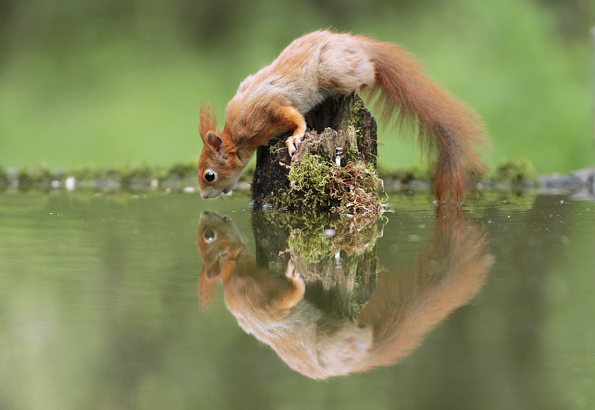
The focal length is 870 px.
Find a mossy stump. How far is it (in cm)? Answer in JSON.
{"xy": [323, 162], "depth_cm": 75.8}
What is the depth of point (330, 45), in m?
0.779
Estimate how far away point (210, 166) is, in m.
0.795
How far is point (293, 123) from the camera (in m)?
0.769
